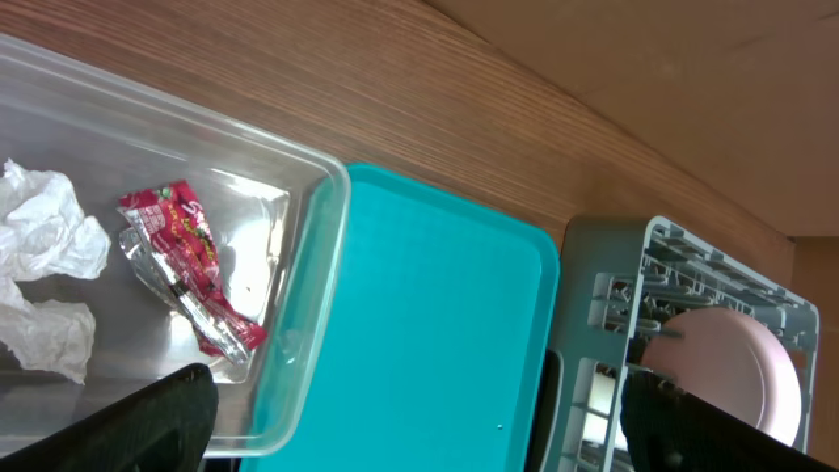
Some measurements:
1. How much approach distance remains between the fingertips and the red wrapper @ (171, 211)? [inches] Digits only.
7.7
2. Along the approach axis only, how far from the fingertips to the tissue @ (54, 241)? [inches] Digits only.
6.4
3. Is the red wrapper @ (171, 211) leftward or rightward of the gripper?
left
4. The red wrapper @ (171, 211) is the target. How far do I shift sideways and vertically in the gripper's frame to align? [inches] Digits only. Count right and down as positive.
(-6.7, 1.6)
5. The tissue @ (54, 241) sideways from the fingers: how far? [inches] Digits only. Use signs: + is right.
-9.0
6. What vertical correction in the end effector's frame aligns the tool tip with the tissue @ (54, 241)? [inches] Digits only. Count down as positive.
1.8
